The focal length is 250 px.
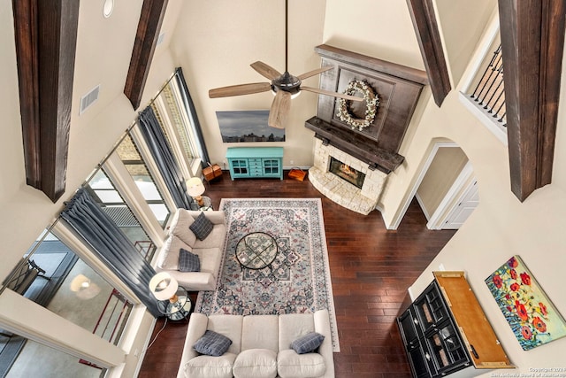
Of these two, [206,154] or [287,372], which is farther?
[206,154]

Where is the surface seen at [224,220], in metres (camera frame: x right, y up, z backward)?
(-1.27, -0.69, -5.45)

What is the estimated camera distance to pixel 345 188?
21.1 ft

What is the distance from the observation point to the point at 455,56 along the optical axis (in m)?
3.35

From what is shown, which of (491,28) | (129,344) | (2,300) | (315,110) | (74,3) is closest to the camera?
(74,3)

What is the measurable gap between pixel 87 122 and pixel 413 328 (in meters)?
5.34

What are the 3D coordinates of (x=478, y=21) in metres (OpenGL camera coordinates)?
(2.41, 2.07, -3.12)

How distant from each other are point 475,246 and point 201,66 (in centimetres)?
586

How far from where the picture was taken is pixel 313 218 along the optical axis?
19.8 ft

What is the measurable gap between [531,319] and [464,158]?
3.16 metres

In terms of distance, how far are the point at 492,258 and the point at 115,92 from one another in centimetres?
522

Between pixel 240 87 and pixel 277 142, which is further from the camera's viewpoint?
pixel 277 142

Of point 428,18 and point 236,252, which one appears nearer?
point 428,18

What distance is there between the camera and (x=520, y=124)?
209 cm

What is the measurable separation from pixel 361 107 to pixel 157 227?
4.66 meters

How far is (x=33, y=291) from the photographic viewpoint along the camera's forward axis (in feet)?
10.3

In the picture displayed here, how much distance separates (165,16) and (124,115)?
65.0 inches

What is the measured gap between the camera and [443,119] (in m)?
3.83

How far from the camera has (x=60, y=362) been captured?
126 inches

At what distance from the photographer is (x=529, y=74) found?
1923mm

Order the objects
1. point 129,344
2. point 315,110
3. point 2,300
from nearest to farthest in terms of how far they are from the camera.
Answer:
point 2,300 → point 129,344 → point 315,110

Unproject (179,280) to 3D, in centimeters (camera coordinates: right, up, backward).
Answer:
(-178, -157, -435)

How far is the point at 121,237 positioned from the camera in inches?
138
